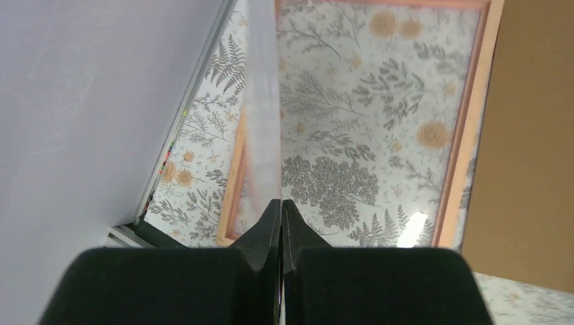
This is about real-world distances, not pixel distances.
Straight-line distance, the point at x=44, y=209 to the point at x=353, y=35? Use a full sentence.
The straight-line distance between the point at x=44, y=209 and the point at x=353, y=35 is 511 mm.
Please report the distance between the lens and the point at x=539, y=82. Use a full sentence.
Looking through the camera, the point at x=539, y=82 is about 379 mm away.
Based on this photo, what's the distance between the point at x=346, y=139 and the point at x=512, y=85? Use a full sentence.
The distance from the point at x=346, y=139 to the point at x=512, y=85 is 230 mm.
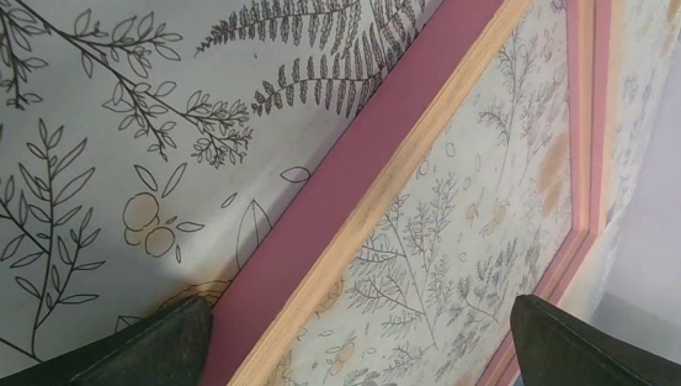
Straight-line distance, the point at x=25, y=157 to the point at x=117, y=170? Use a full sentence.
The straight-line distance between the point at x=25, y=157 and the point at x=117, y=170 is 19 mm.
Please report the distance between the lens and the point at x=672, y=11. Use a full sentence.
Looking through the camera, the point at x=672, y=11 is about 420 mm away.
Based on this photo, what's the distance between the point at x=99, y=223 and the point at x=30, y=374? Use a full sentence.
The distance from the point at x=99, y=223 to the point at x=30, y=374 is 39 mm.
